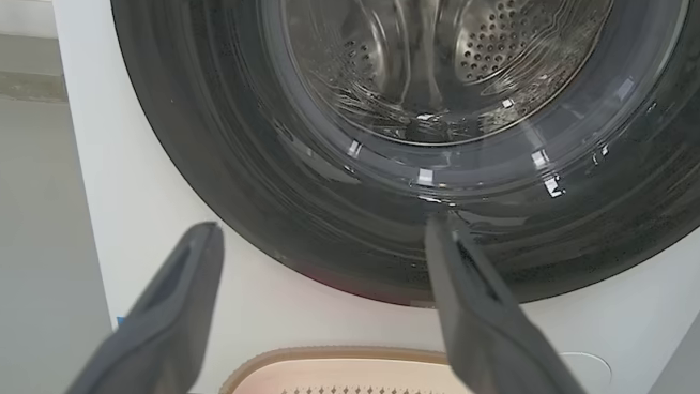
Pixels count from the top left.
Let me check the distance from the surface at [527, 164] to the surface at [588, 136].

Estimated: 5.1 centimetres.

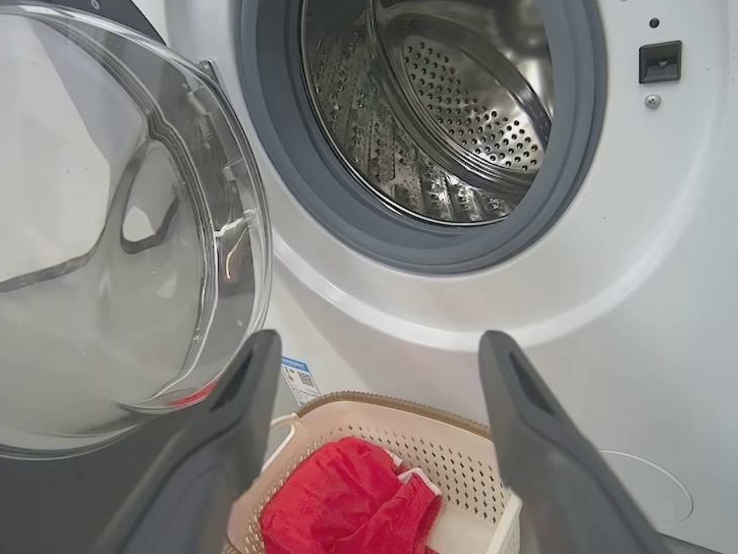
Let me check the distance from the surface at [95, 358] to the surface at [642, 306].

Estimated: 34.3 centimetres.

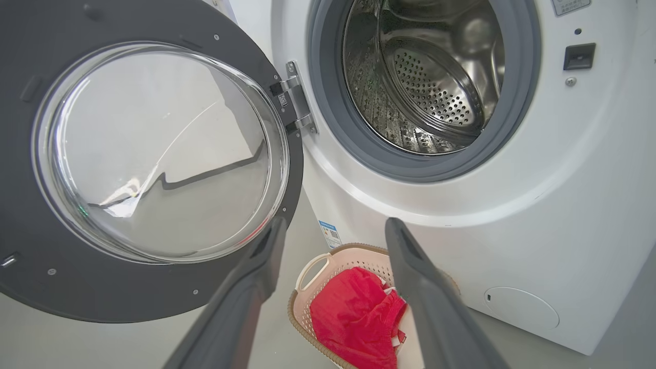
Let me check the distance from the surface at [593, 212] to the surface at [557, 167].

Estimated: 5.7 centimetres.

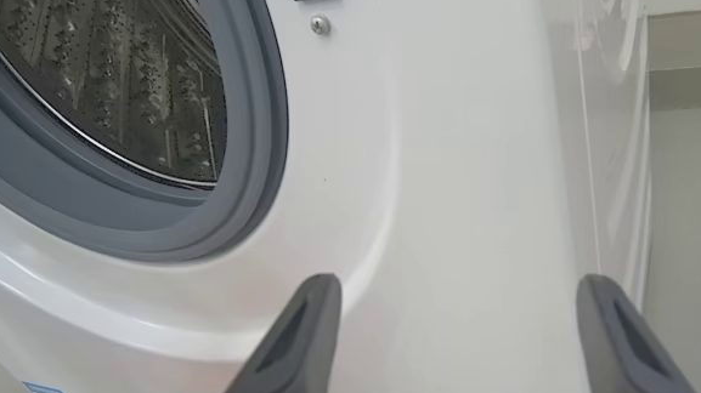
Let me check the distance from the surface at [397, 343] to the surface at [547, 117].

Estimated: 16.8 centimetres.

